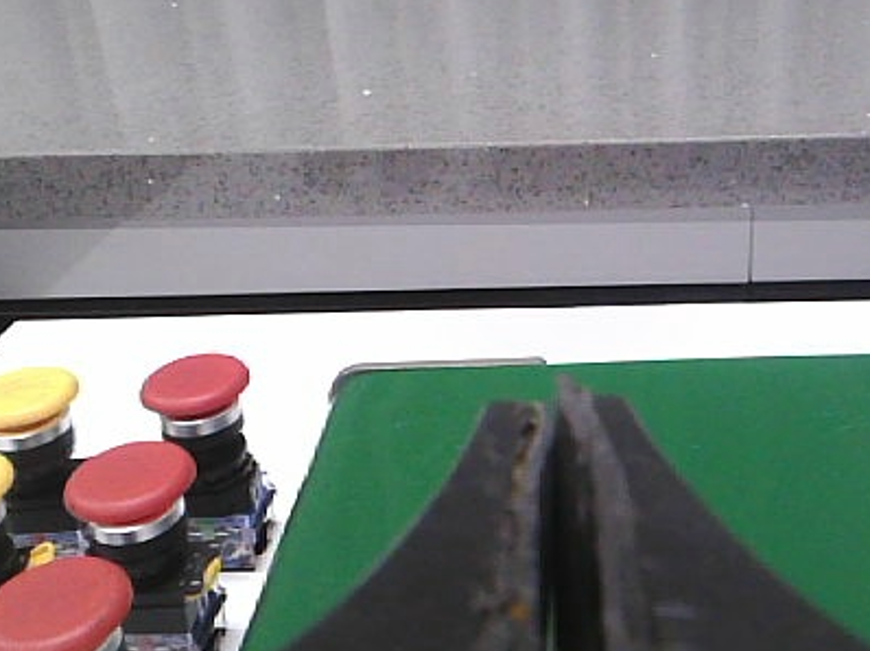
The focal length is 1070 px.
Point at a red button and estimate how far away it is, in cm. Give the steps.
Pixel: (200, 385)
Edge pixels: (143, 386), (245, 386)
Size in the image = 245 - 143 = 102 px
Real size ~ 3.6 cm
Distance from the camera = focal length * real size / size in the image = 1070 * 3.6 / 102 = 37.8 cm
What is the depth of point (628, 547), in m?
0.084
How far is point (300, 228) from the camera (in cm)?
58.9
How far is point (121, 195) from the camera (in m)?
0.582
